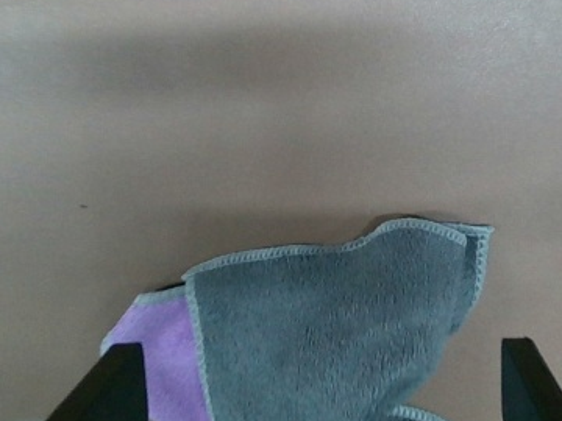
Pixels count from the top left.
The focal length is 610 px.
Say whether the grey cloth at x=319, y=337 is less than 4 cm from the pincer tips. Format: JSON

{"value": false}

